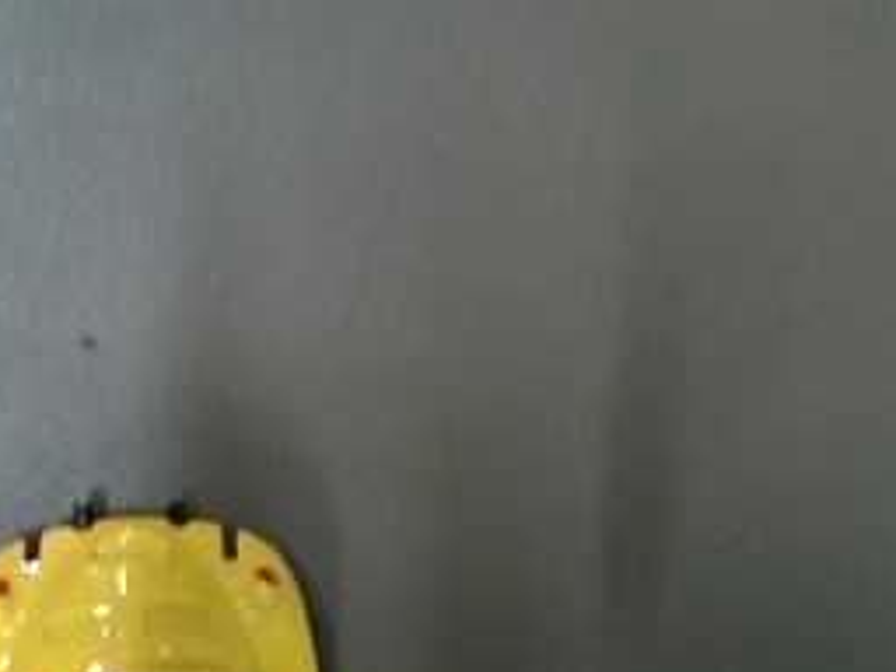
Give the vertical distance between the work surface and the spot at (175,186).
0 cm
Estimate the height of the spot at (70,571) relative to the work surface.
2 cm
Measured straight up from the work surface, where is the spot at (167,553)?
2 cm
